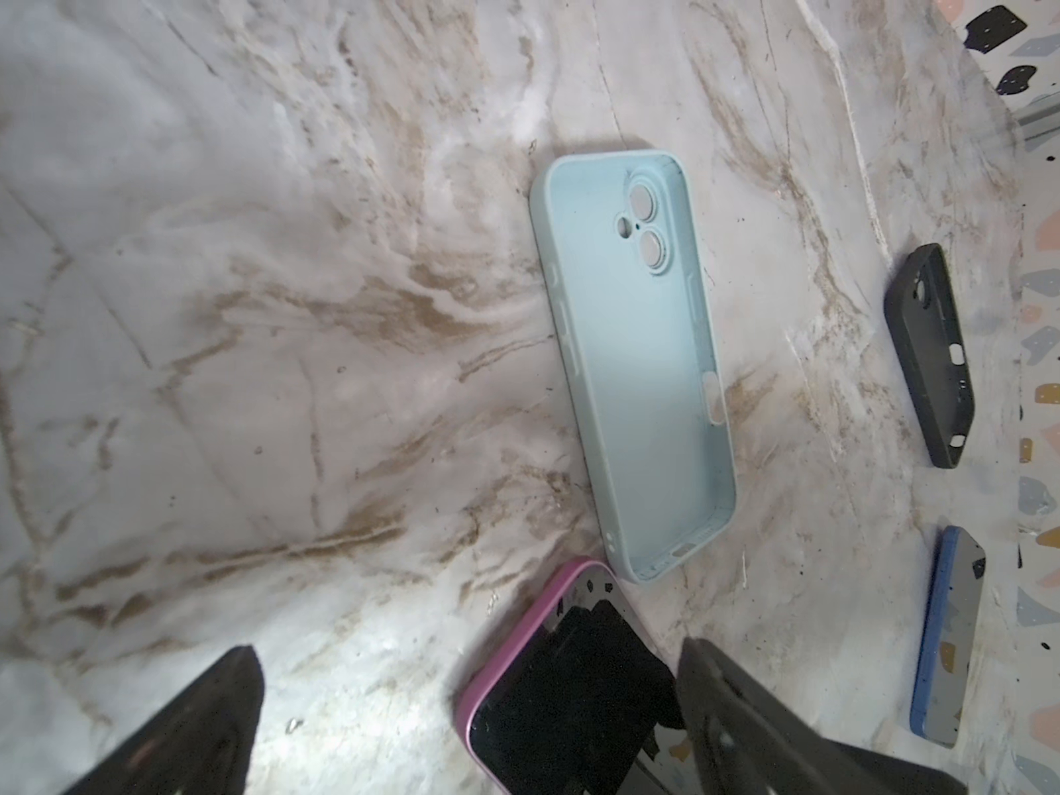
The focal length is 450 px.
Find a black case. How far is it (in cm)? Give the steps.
Location: (923, 324)
Endpoints: (907, 257), (957, 462)
Size in the image = √((957 − 907)² + (462 − 257)²) = 211 px
Physical size ≈ 15.4 cm
Distance from the camera = focal length × physical size / size in the image = 450 × 15.4 / 211 = 32.8 cm
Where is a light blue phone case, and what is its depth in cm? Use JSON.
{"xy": [623, 277], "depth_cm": 17.7}
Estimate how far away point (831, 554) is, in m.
0.261
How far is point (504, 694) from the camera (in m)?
0.140
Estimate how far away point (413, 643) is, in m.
0.135
